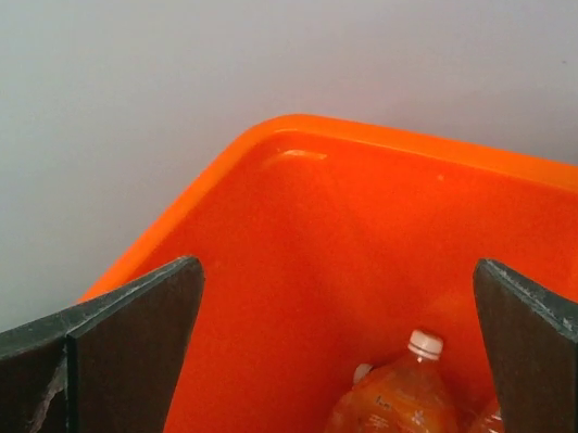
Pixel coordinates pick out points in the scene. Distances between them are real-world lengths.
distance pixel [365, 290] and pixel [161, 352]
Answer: They're about 13.5 inches apart.
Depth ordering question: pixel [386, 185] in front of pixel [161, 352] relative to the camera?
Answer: no
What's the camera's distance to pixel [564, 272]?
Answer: About 10.7 inches.
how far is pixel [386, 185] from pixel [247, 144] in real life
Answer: About 4.1 inches.
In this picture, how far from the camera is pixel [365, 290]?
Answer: Somewhere near 17.8 inches.
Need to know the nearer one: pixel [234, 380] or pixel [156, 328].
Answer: Pixel [156, 328] is the nearer one.
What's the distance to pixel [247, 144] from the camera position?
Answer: 13.7 inches, roughly.
